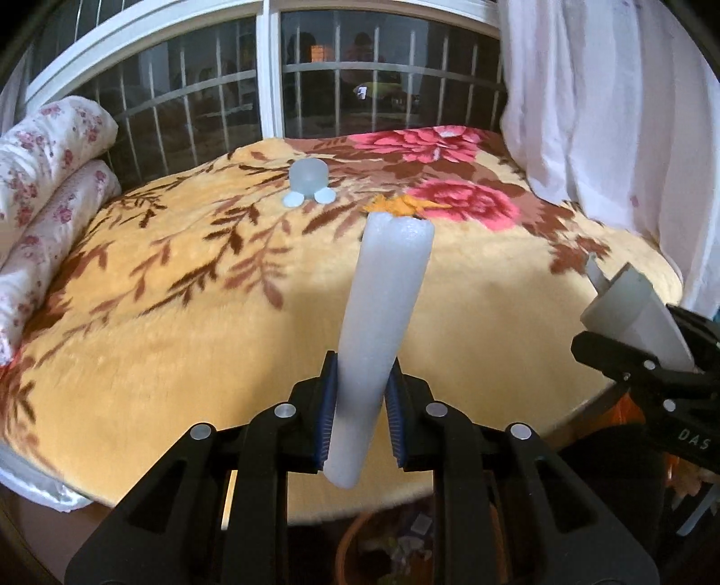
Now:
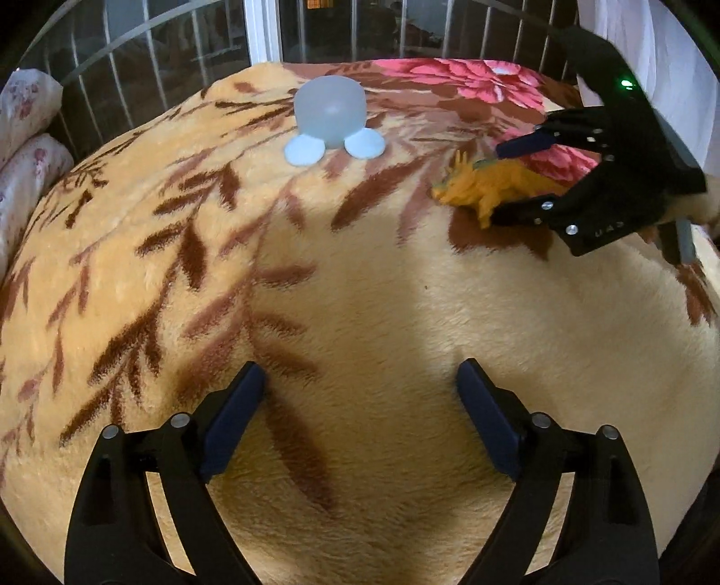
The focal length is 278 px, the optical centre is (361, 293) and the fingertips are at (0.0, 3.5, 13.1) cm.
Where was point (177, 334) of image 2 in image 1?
[226, 270]
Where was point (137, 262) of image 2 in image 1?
[204, 243]
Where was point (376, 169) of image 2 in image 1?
[328, 209]
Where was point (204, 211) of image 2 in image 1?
[241, 224]
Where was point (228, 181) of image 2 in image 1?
[253, 212]
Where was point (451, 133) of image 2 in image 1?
[381, 187]
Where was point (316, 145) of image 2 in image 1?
[299, 197]
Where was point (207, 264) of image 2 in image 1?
[243, 245]
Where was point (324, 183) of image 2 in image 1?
[301, 215]
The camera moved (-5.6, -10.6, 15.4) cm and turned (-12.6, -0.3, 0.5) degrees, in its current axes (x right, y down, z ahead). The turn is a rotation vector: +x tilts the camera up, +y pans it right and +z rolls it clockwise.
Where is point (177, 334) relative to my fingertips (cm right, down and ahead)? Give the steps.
Same point in image 1: (226, 270)
Lens distortion: too large to triangulate
Estimated depth ≈ 11.7 cm
Right of the camera ≈ -9.3 cm
Down from the camera ≈ 2.1 cm
From the fingertips = (right, down, depth) − fingertips = (-9.3, 2.1, 11.7) − (0.0, 3.5, 13.1) = (-9.3, -1.4, -1.4) cm
Would closing now pinch that exact spot? no
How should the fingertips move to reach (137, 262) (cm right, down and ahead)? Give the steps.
Same point in image 1: (204, 243)
Lens distortion: noticeable, but triangulation still works here
Corrected for the turn = (204, 243) rotated by (12.6, 0.3, -0.5) degrees = (195, 178)
Parallax in y = 178 − 262 = -84 px
Pixels from centre = 178 − 293 = -115 px
Depth = (focal length × move down − pixels from centre × move ahead) / parallax = (278 × (-10.6) − (-115) × 15.4) / (-84) = (-2946.8 − (-1771)) / (-84) = -1175.8 / (-84) = 14.0 cm
Right of the camera ≈ -15.0 cm
Down from the camera ≈ -2.1 cm
From the fingertips = (right, down, depth) − fingertips = (-15.0, -2.1, 14.0) − (0.0, 3.5, 13.1) = (-15.0, -5.6, 0.9) cm
Would closing now pinch that exact spot? no
